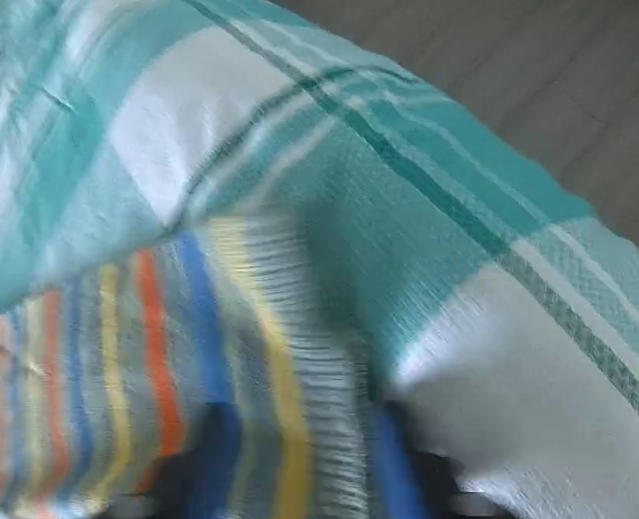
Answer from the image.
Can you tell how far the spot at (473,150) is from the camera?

14.1 cm

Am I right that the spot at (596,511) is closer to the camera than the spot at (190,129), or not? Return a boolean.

True

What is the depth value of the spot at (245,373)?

14.0 cm

